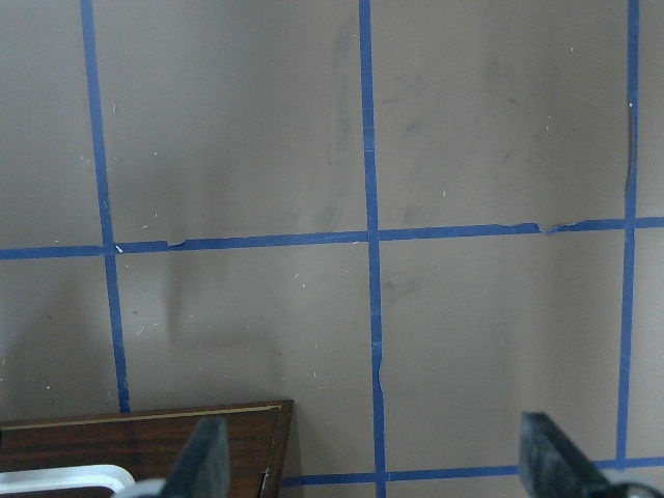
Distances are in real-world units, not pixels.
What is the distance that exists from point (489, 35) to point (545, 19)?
0.051 meters

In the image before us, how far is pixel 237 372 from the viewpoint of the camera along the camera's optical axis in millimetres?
460

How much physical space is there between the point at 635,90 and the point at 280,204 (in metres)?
0.334

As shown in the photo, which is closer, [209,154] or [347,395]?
[209,154]

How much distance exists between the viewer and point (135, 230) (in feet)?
1.448

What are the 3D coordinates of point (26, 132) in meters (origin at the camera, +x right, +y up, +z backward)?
(-0.274, 0.106, -0.429)

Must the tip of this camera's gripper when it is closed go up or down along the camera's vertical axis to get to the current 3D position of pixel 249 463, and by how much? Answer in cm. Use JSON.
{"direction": "down", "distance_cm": 10.6}

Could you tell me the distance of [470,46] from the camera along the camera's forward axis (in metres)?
0.423

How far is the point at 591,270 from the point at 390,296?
19.0cm

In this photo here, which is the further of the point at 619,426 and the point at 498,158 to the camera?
the point at 619,426

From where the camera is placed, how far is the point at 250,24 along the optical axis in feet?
1.373

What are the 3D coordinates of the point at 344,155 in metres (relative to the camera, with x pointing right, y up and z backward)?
(0.010, 0.086, -0.434)

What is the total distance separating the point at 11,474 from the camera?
32.9 centimetres

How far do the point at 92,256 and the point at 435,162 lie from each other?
0.326m

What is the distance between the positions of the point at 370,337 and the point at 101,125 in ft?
1.024

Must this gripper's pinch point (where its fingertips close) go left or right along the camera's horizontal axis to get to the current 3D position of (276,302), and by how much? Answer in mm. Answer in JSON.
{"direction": "left", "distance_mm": 65}

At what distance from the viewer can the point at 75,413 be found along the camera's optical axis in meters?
0.463

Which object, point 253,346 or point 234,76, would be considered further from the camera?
point 253,346

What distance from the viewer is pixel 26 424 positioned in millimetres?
454

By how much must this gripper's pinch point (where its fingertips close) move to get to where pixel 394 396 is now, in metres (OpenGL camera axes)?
(0.047, -0.083, -0.304)

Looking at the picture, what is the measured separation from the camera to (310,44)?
421 millimetres

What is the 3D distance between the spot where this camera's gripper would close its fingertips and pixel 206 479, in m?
0.058

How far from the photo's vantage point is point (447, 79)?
1.398 ft

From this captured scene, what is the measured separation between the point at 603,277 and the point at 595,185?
8.7 centimetres

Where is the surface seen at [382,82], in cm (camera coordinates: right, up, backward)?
(4.3, 14.9, -42.6)
